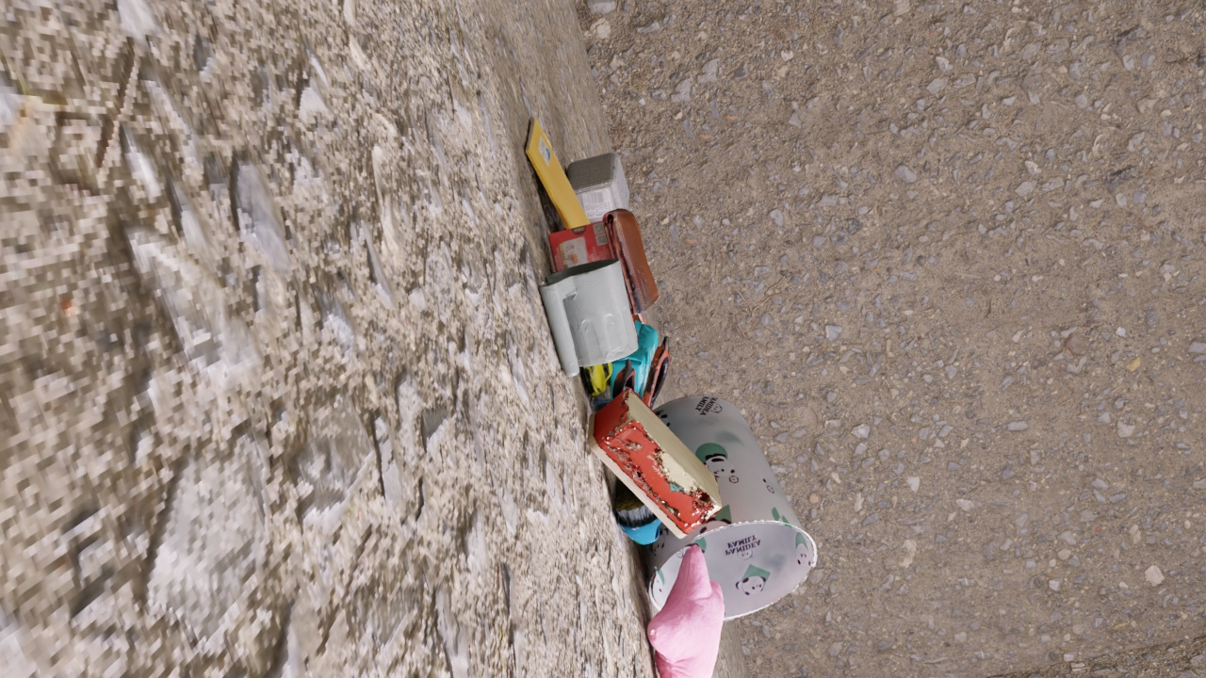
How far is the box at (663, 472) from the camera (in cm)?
99.3
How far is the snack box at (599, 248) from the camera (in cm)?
104.4
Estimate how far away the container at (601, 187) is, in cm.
139.1
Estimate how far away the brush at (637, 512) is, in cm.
106.9
